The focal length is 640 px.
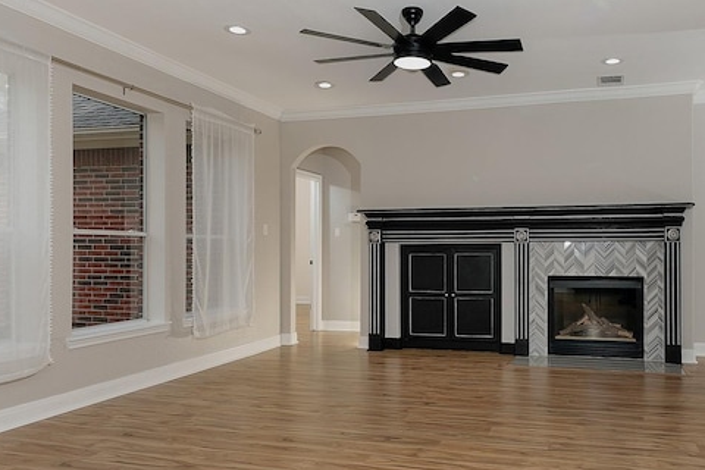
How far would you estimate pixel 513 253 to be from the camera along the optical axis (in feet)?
21.1

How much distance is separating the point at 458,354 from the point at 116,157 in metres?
3.73

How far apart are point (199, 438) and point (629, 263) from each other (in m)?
4.35

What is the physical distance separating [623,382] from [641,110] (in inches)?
106

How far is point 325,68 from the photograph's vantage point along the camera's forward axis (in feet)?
18.1

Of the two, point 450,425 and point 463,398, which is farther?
point 463,398

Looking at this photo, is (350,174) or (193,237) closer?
(193,237)

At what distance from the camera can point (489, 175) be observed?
661 cm

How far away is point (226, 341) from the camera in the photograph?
20.2 feet

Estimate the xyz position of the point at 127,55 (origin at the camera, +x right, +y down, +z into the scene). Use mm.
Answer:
(-1683, -1343, 4914)

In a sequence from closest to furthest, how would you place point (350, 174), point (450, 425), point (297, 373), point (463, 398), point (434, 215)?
1. point (450, 425)
2. point (463, 398)
3. point (297, 373)
4. point (434, 215)
5. point (350, 174)

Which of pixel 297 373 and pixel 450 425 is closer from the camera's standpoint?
pixel 450 425

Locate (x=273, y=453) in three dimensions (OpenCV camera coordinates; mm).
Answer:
(-405, 1127, 3276)

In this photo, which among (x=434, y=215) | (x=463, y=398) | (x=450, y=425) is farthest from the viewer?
(x=434, y=215)

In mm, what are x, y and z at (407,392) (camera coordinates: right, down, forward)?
(409, 1170, 4674)

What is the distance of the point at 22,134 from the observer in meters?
3.87

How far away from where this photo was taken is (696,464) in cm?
300

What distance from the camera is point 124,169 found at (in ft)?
18.2

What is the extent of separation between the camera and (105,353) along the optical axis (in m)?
4.67

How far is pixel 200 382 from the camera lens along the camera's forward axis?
5176 millimetres

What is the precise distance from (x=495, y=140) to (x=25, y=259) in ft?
14.8

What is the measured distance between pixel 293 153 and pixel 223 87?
1.33 metres

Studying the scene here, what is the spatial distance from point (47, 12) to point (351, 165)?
469 cm
